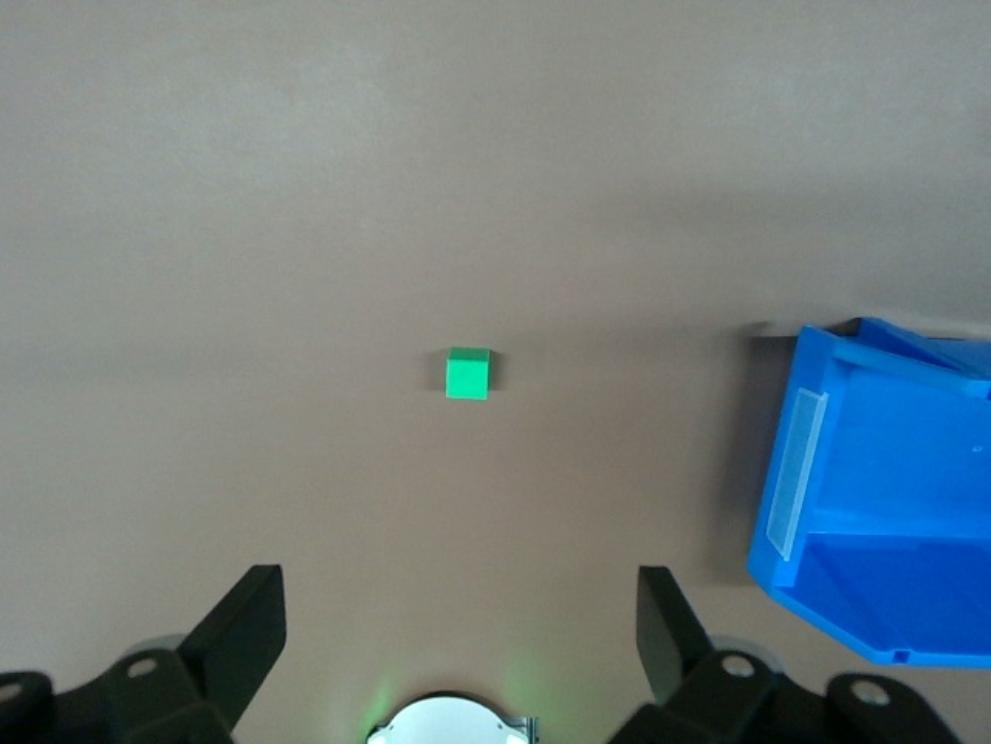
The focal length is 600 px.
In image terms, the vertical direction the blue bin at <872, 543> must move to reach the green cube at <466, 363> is up.
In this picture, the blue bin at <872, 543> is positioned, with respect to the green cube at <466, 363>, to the right.
